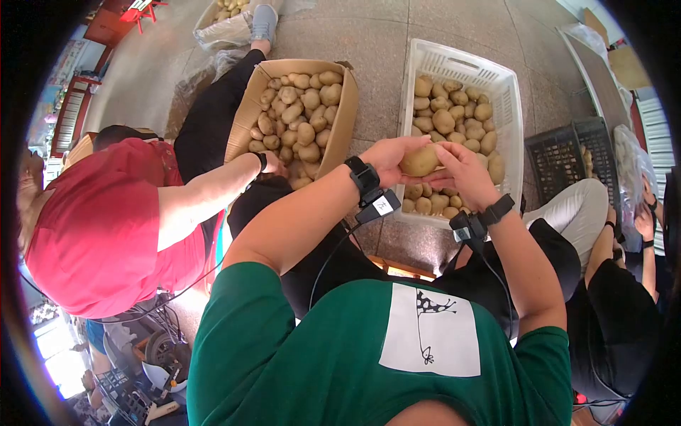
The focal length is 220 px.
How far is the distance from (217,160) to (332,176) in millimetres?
422

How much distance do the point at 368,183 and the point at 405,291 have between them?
0.159 m

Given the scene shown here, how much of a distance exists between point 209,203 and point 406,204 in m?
0.419

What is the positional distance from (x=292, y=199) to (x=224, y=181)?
20.0cm

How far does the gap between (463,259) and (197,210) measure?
695 mm

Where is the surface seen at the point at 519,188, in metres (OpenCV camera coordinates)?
(0.411, -0.081, 0.399)

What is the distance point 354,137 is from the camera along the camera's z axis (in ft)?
2.241

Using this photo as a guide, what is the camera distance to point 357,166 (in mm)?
299

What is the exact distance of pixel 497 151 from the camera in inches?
19.09

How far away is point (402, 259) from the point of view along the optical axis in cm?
70.9

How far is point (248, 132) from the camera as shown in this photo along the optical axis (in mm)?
611

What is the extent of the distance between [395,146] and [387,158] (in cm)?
2.4

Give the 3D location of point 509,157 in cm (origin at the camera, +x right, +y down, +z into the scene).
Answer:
(42.3, -16.8, 43.6)

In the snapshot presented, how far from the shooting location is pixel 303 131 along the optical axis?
52.8cm

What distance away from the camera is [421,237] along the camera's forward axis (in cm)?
70.1

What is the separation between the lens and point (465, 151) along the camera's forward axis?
303 millimetres

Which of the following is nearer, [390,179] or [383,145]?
[383,145]

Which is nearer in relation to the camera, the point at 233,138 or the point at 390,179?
the point at 390,179

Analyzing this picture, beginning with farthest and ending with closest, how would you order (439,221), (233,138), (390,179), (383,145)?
(233,138), (439,221), (390,179), (383,145)

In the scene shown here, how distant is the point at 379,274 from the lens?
17.98 inches

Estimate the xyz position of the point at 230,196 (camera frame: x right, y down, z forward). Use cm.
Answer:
(-24.1, -5.2, 40.1)

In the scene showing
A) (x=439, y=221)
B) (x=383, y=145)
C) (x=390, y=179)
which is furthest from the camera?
(x=439, y=221)

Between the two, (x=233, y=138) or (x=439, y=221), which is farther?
(x=233, y=138)
